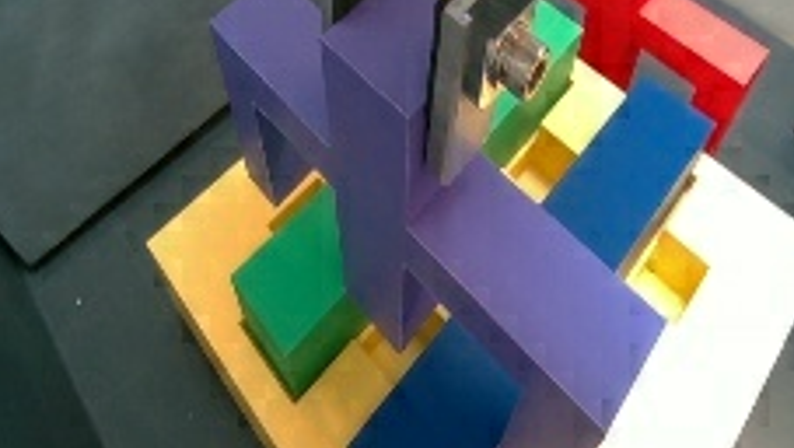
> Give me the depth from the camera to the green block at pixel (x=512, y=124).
0.268 m
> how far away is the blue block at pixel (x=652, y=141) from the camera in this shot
0.247 m
